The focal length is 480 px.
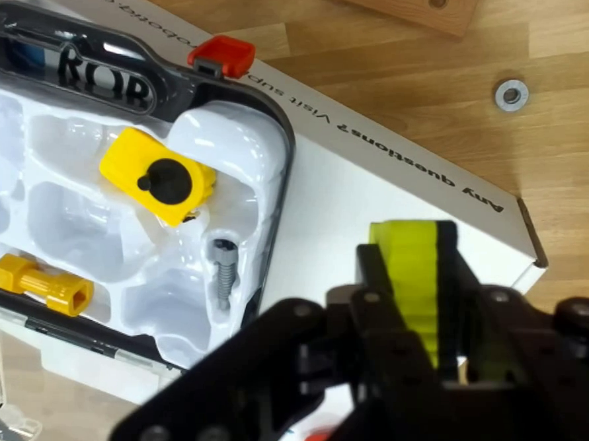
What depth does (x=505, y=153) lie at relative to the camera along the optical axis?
38.4 cm

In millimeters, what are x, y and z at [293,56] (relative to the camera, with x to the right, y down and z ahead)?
(-1, -134, 396)

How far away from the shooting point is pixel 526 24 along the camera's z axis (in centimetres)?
34.0

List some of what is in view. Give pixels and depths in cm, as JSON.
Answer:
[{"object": "white box", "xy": [328, 204], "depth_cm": 32.7}, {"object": "grey screw", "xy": [224, 277], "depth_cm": 32.2}, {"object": "yellow eraser", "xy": [404, 264], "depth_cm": 14.8}]

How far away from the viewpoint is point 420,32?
36.1 cm

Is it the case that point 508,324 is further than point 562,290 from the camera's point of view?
No

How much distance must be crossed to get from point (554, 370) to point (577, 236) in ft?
1.19

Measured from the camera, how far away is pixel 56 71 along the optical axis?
0.30 metres

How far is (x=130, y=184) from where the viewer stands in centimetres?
30.6

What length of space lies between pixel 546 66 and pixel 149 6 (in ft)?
1.02

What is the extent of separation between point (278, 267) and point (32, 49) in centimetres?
20.9

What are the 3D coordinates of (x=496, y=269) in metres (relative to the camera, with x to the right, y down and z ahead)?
(0.133, 0.032, 0.312)

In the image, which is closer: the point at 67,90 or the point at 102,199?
the point at 67,90

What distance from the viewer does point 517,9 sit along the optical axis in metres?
0.34

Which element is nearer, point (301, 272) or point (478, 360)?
point (478, 360)

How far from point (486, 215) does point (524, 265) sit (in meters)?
0.04

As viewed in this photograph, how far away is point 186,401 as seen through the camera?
0.09 meters

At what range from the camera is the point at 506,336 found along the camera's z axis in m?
0.10
